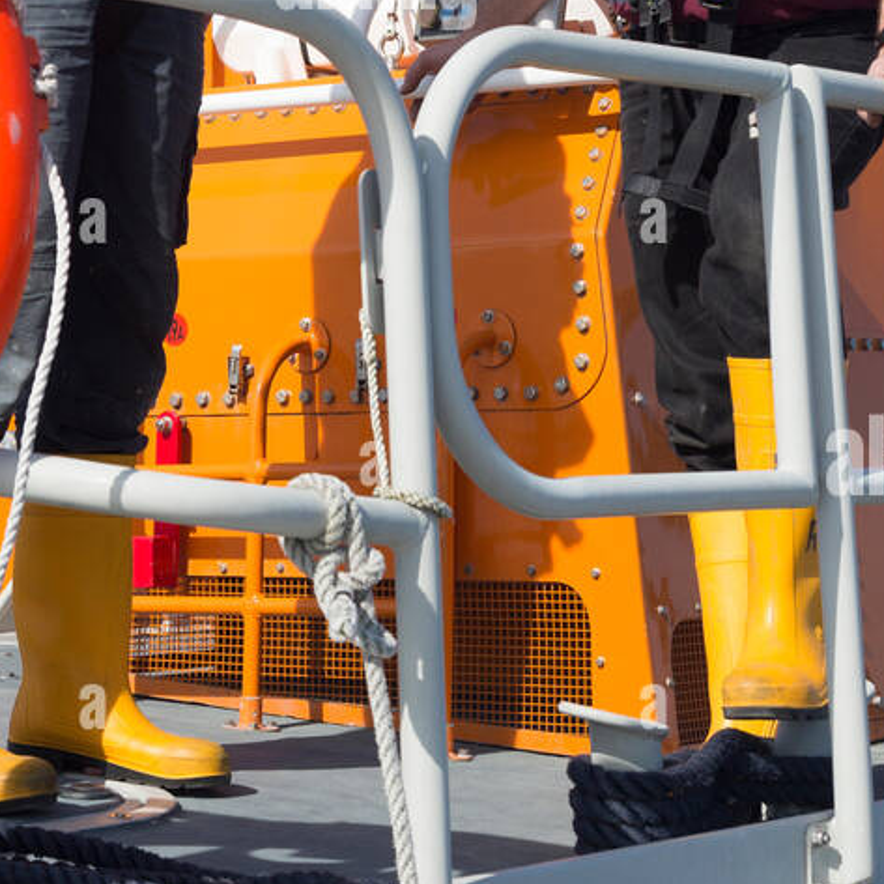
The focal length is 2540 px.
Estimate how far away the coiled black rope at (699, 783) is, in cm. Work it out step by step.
Edges: (570, 812), (831, 762)
Actual span ≈ 27.4 cm
Span in the image = √((831 − 570)² + (812 − 762)²) = 266 px
Distance from the camera = focal length × actual span ÷ span in the image = 2540 × 27.4 ÷ 266 = 261.6 cm
